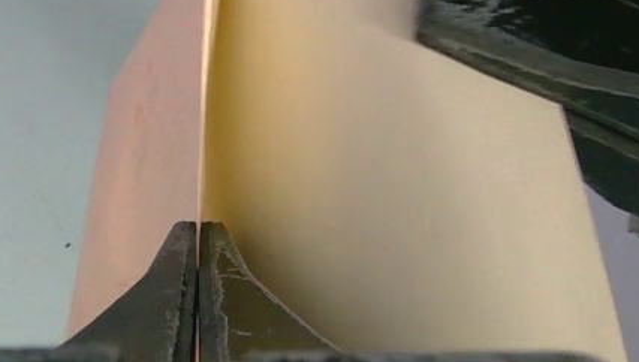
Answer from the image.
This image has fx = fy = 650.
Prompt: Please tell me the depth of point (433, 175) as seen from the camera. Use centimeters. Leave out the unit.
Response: 11.8

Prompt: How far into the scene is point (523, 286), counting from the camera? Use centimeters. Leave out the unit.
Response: 11.4

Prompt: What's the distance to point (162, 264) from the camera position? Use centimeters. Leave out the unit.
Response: 11.3

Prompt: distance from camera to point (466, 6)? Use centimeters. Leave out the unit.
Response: 12.0

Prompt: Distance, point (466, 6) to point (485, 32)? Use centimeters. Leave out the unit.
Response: 0.6

